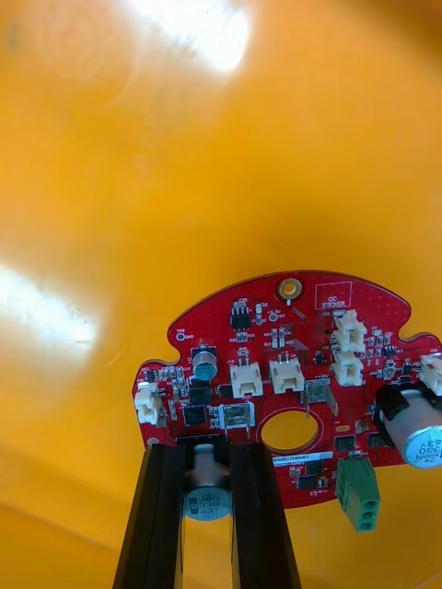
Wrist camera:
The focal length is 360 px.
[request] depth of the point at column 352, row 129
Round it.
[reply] It's roughly 0.11 m from the lens.
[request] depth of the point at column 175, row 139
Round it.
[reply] It's roughly 0.11 m from the lens.
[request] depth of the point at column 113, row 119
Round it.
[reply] It's roughly 0.11 m from the lens.
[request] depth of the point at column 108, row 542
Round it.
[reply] It's roughly 0.19 m from the lens.
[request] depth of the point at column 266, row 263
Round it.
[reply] It's roughly 0.13 m from the lens.
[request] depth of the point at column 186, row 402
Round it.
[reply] It's roughly 0.11 m from the lens.
